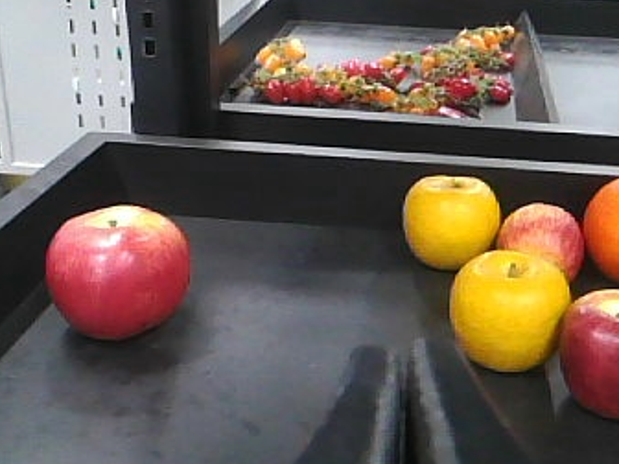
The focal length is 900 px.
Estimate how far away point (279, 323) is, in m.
0.674
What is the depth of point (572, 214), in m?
0.808
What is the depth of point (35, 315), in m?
0.661
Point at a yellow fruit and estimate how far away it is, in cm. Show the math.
Position in the image: (509, 297)
Opposite edges: (486, 367), (525, 252)
Size in pixels = √((525 − 486)² + (367 − 252)²) = 121 px
Real size ≈ 8.5 cm
Distance = focal length × real size ÷ size in pixels = 900 × 8.5 ÷ 121 = 63.2 cm
